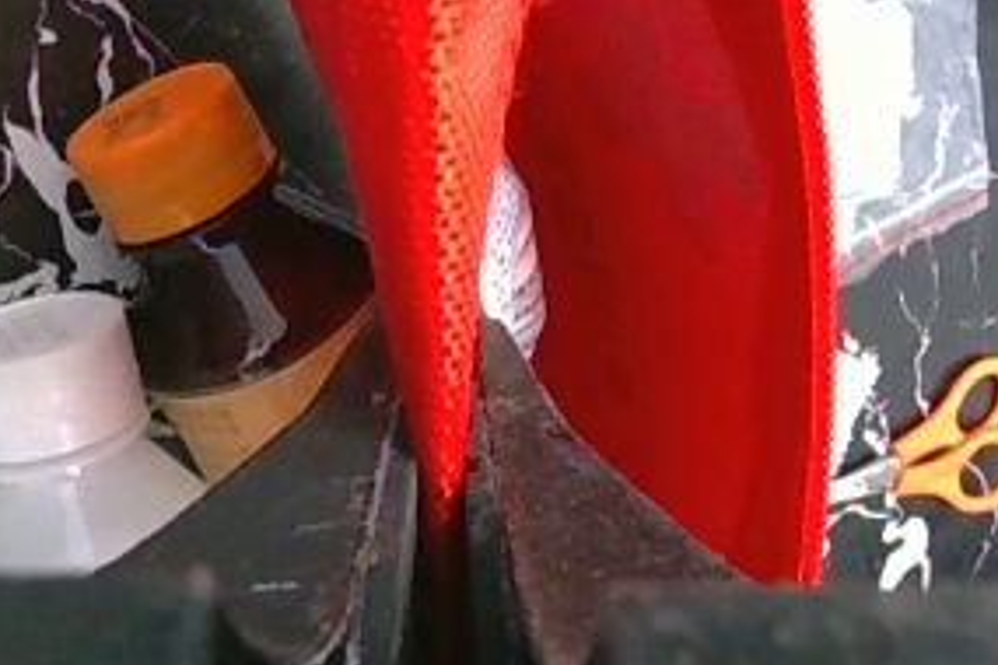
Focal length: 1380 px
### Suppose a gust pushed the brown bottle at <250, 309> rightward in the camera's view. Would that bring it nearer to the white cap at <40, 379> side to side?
No

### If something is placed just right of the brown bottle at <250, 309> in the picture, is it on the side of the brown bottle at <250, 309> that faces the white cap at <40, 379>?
No

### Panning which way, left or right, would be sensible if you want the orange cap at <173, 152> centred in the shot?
Left

